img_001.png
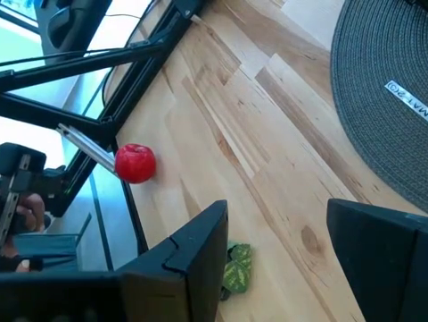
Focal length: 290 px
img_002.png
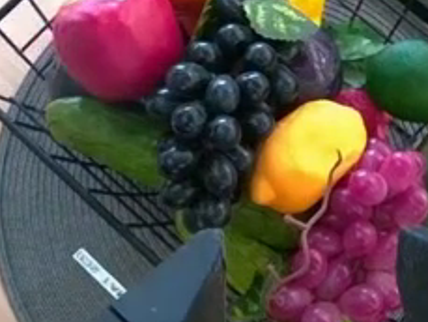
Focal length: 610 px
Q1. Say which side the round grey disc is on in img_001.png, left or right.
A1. right

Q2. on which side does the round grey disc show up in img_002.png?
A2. left

